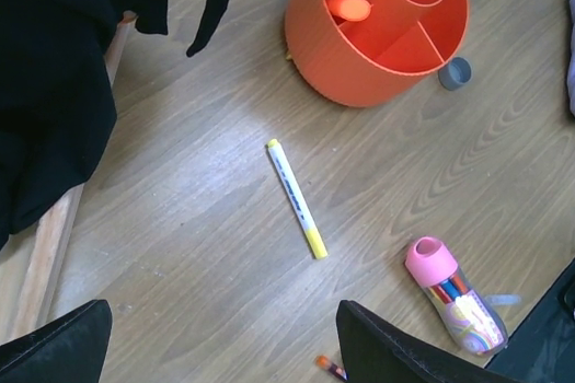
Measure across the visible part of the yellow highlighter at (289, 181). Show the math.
Actual size ≈ 12.2 cm
Edges: (271, 140), (322, 257)
Size in the image = sqrt((322 - 271)^2 + (257 - 140)^2) = 128 px
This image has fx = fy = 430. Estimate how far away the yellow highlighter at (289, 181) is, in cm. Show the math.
Depth = focal length * actual size / size in the image = 430 * 12.2 / 128 = 41.0 cm
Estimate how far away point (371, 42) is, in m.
0.383
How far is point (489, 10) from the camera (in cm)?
51.2
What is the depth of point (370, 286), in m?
0.436
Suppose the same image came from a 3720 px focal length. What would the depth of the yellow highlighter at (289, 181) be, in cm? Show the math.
Depth = focal length * actual size / size in the image = 3720 * 12.2 / 128 = 354.6 cm
